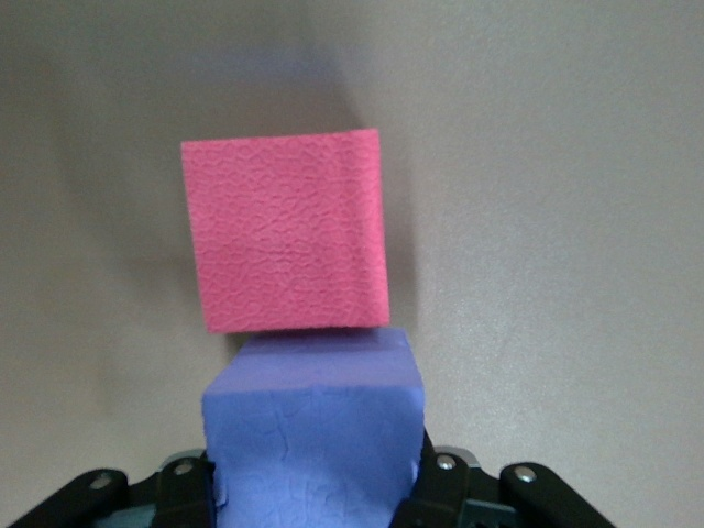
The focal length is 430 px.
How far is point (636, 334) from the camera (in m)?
0.187
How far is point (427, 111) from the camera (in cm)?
17.6
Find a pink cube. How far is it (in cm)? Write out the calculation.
Pixel: (287, 217)
Edge pixels: (279, 137), (291, 328)
Apparent size = sqrt((291 - 279)^2 + (328 - 137)^2) = 191 px
Physical size: about 5.9 cm
Distance from the camera = focal length * physical size / apparent size = 430 * 5.9 / 191 = 13.3 cm
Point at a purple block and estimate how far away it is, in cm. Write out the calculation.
Pixel: (314, 413)
Edge pixels: (205, 427), (422, 427)
Apparent size = 422 - 205 = 217 px
Physical size: about 5.9 cm
Distance from the camera = focal length * physical size / apparent size = 430 * 5.9 / 217 = 11.7 cm
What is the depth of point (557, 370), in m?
0.192
